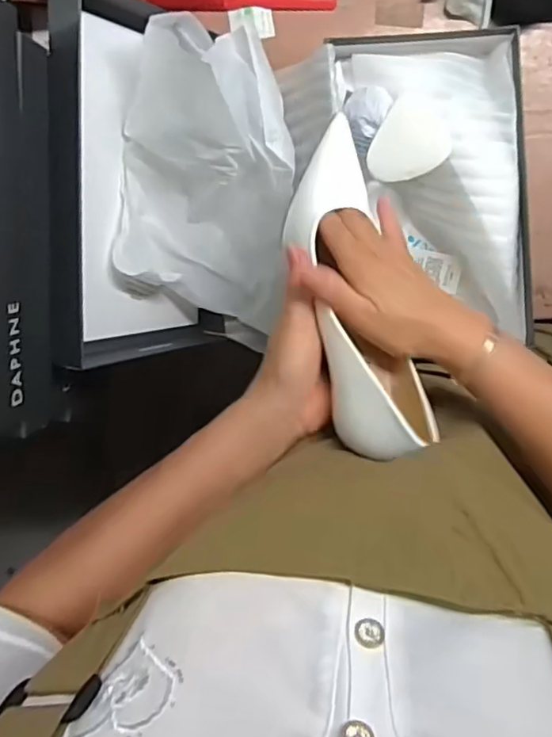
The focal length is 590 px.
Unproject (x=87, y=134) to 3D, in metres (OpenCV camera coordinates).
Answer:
(-0.160, -0.202, 0.499)

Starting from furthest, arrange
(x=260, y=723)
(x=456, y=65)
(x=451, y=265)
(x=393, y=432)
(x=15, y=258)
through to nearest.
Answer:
(x=451, y=265), (x=456, y=65), (x=15, y=258), (x=393, y=432), (x=260, y=723)

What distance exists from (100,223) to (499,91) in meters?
0.379

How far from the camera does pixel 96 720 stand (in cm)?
23.8

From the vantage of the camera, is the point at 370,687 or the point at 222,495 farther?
the point at 222,495

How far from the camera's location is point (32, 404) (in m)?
0.486

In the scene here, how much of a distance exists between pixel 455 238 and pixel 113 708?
0.462m

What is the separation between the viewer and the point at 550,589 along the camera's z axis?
0.259 metres

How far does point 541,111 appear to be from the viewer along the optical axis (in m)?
0.560

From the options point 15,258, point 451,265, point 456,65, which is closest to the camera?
point 15,258

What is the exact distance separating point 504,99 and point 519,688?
0.459m

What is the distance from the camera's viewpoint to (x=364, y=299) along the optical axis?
390 mm

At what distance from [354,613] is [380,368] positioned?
21.3 centimetres

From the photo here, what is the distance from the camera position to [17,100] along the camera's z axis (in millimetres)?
416

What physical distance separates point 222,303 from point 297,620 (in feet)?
1.288

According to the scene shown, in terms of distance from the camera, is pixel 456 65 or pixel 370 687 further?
pixel 456 65

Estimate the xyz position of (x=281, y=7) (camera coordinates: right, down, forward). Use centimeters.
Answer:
(0.4, -37.1, 55.8)

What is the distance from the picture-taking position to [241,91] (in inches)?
18.58

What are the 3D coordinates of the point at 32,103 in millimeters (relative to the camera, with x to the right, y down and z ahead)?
(-180, -200, 437)

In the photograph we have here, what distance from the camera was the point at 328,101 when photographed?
1.630 feet

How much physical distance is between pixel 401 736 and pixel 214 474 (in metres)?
0.203

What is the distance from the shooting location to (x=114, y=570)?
14.97 inches

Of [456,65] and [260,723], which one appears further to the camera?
[456,65]
